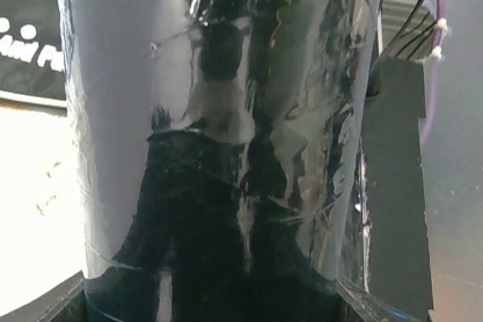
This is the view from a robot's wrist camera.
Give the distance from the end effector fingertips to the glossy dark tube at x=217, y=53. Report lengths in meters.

0.089 m

